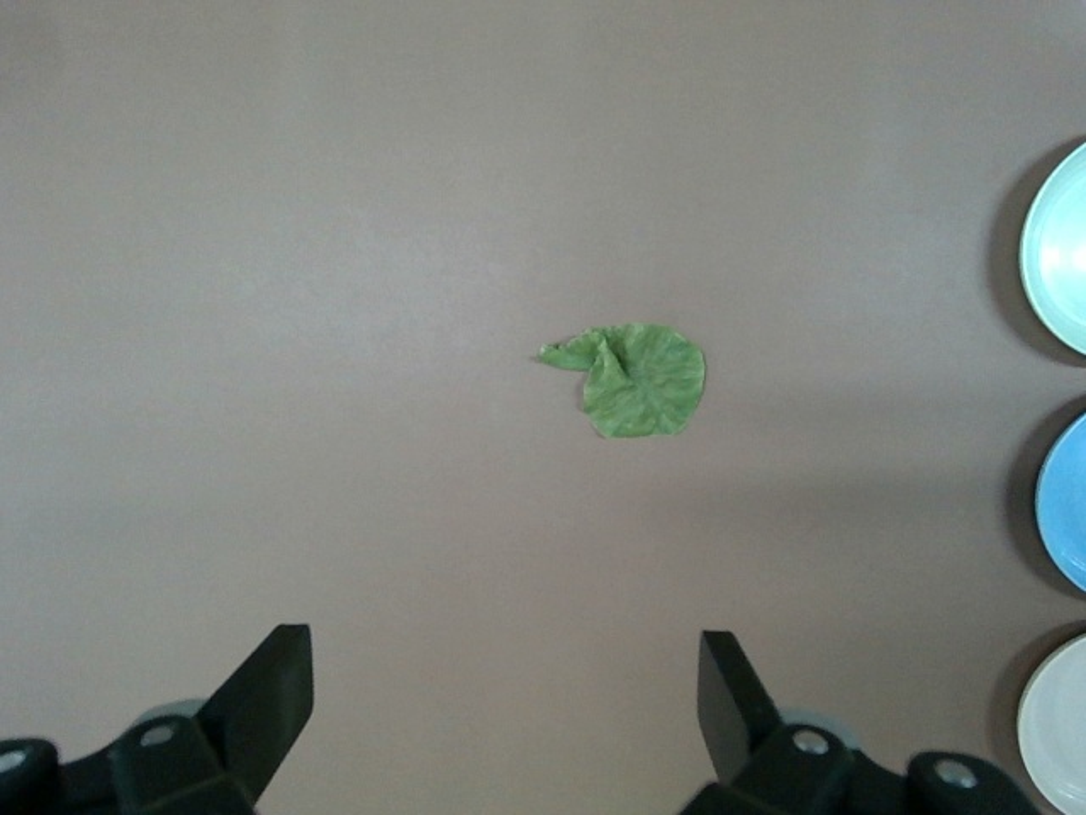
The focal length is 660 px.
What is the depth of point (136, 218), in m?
0.620
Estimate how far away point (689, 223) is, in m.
0.583
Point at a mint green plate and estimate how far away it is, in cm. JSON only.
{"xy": [1054, 233], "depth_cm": 55.2}
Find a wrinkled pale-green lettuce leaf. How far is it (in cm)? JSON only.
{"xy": [647, 372], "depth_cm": 59.6}
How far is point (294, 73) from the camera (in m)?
0.595
